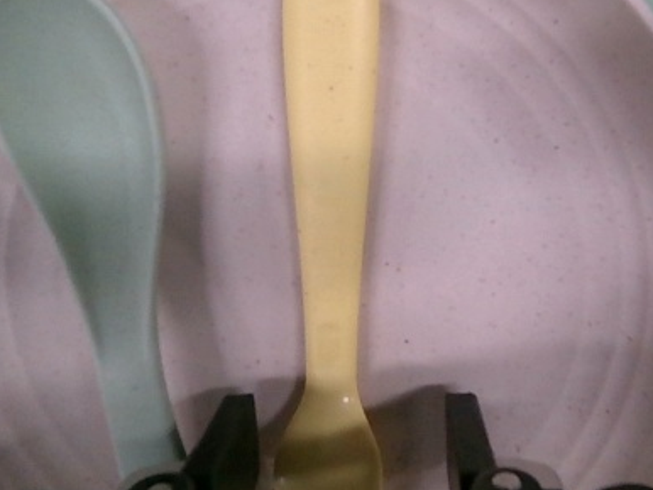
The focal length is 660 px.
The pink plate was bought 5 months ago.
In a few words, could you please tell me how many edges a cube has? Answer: Twelve edges
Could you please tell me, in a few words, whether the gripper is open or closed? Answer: It is open
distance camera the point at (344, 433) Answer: The point at (344, 433) sits about 15.8 centimetres away.
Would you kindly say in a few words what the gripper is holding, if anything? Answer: Nothing
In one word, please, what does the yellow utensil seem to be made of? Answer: Plastic
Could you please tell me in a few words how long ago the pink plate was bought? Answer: 5 months ago
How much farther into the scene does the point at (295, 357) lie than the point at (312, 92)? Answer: Estimated 2.3 centimetres.
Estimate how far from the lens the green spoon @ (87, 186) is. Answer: Somewhere near 14.8 centimetres.
